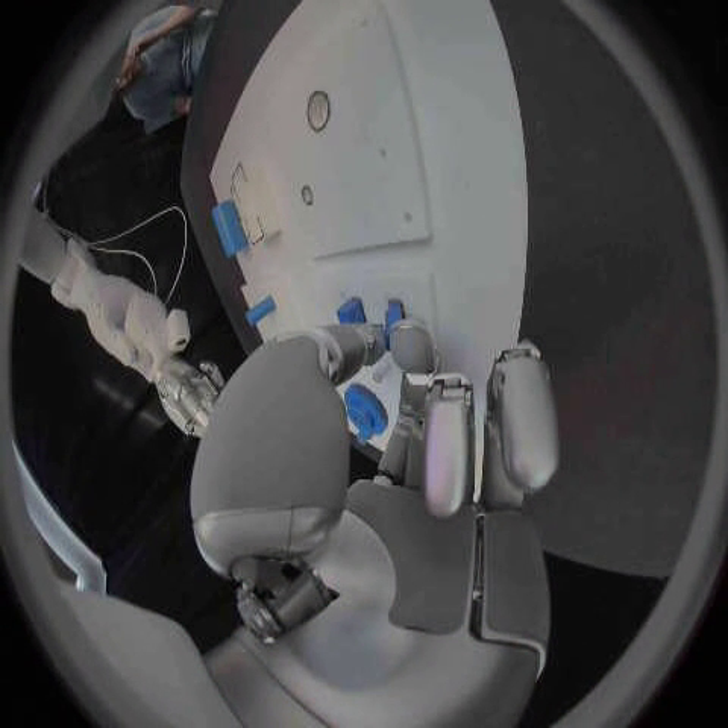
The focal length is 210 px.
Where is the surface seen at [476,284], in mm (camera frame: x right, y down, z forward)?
(60, -36, 102)

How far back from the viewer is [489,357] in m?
0.119

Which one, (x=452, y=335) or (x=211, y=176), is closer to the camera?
(x=452, y=335)

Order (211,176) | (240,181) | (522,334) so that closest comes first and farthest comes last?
(522,334)
(240,181)
(211,176)

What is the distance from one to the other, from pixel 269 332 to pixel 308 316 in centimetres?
13.0

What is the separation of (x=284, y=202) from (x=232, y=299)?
38.4 centimetres

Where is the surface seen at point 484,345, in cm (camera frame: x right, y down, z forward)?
(7.3, -1.0, 11.7)

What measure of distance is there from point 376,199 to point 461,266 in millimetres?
57

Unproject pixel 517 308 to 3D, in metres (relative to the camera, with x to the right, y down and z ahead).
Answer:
(0.080, -0.024, 0.092)

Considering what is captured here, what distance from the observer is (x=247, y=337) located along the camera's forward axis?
20.15 inches

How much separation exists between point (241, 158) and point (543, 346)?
11.79 inches

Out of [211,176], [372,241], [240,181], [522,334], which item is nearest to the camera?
[522,334]

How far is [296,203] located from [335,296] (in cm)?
7.2

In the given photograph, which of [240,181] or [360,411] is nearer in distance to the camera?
[240,181]

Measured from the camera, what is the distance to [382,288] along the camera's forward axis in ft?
0.454

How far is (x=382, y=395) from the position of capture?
22.3 centimetres

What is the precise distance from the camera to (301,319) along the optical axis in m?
0.247

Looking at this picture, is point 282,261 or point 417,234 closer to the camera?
point 417,234

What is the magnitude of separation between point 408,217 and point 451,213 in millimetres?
23

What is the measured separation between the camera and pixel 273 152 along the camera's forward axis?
129 millimetres

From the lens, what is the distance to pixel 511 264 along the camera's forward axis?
84mm

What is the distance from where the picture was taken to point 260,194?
0.157m

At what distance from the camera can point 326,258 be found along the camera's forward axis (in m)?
0.166
